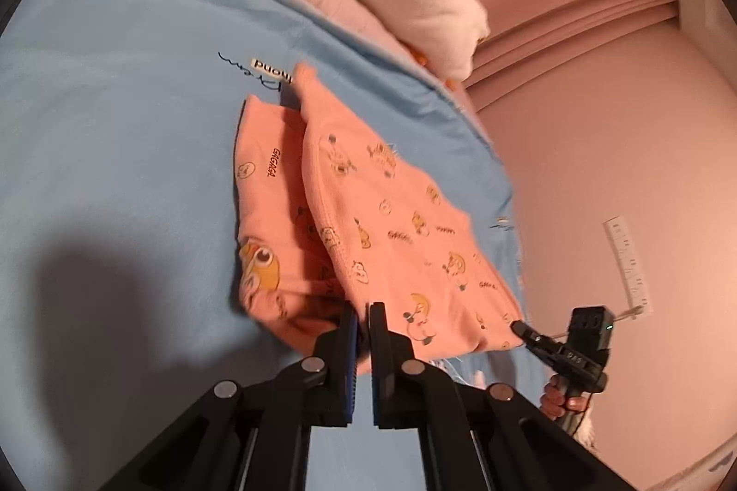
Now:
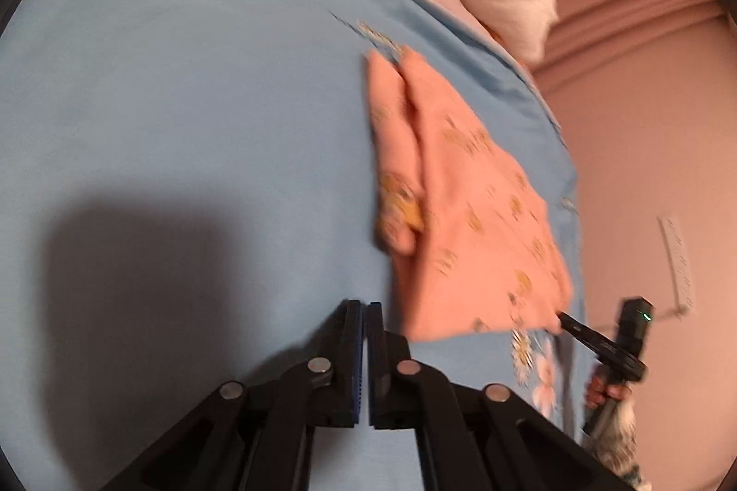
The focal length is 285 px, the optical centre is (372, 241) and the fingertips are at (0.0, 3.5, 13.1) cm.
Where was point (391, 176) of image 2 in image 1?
[251, 243]
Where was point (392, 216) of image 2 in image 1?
[250, 286]
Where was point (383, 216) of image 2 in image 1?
[243, 285]
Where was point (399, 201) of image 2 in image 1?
[257, 266]
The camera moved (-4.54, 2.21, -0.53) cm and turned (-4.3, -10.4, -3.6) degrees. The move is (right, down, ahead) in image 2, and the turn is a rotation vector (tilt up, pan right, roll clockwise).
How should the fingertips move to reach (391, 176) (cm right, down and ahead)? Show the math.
Same point in image 1: (251, 243)
Lens distortion: small
Without the rotation = (251, 243) rotated by (4.3, 10.4, 3.6) degrees = (309, 216)
Shift in x = 309 - 391 = -82 px
Pixels from centre = 309 - 372 = -63 px
Depth = (focal length * move right - pixels from centre * move ahead) / shift = (285 * (-4.54) - (-63) * (-0.53)) / (-82) = (-1293.9 - 33.39) / (-82) = -1327.29 / (-82) = 16.2 cm
Right of the camera = (x - centre x) * depth / focal length = (391 - 372) * 16.2 / 285 = 1.1 cm
Down from the camera = (y - centre y) * depth / focal length = (176 - 241) * 16.2 / 285 = -3.7 cm
From the fingertips = (right, down, depth) - fingertips = (1.1, -3.7, 16.2) - (0.0, 3.5, 13.1) = (1.1, -7.2, 3.1) cm
Between the fingers? no
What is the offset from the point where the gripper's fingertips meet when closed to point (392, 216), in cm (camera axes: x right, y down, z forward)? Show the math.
Same point in image 1: (250, 286)
Lens distortion: small
Without the rotation = (250, 286) rotated by (4.3, 10.4, 3.6) degrees = (306, 257)
Shift in x = 306 - 392 = -86 px
Pixels from centre = 306 - 372 = -66 px
Depth = (focal length * move right - pixels from centre * move ahead) / shift = (285 * (-4.54) - (-66) * (-0.53)) / (-86) = (-1293.9 - 34.98) / (-86) = -1328.88 / (-86) = 15.5 cm
Right of the camera = (x - centre x) * depth / focal length = (392 - 372) * 15.5 / 285 = 1.1 cm
Down from the camera = (y - centre y) * depth / focal length = (216 - 241) * 15.5 / 285 = -1.4 cm
From the fingertips = (right, down, depth) - fingertips = (1.1, -1.4, 15.5) - (0.0, 3.5, 13.1) = (1.1, -4.9, 2.4) cm
Between the fingers? no
